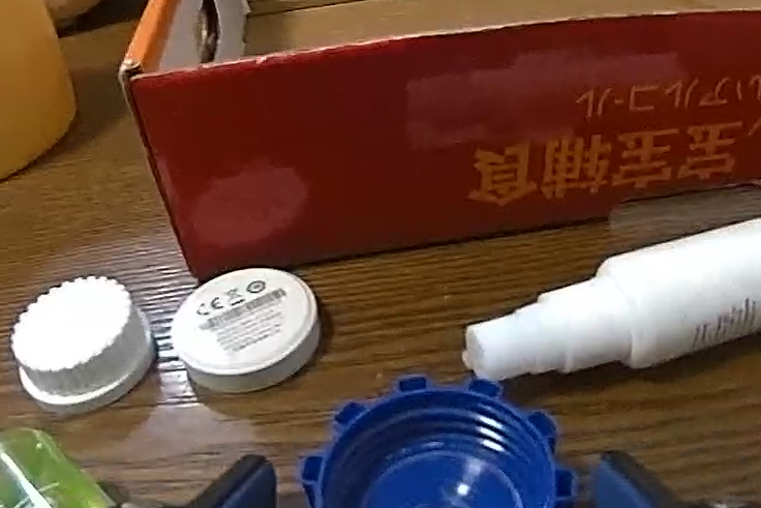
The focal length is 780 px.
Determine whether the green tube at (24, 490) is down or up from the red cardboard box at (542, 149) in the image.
down

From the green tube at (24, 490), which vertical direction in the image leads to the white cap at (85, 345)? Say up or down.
up

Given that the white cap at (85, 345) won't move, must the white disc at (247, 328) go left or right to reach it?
left

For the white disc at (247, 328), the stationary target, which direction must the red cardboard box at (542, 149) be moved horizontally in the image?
left

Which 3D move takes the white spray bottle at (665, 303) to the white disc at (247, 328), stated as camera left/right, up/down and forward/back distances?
left 4.1 inches, then down 0.3 inches, then forward 0.9 inches

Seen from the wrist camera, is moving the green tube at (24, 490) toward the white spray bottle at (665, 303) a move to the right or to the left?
right

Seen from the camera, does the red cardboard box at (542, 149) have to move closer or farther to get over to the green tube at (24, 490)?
closer

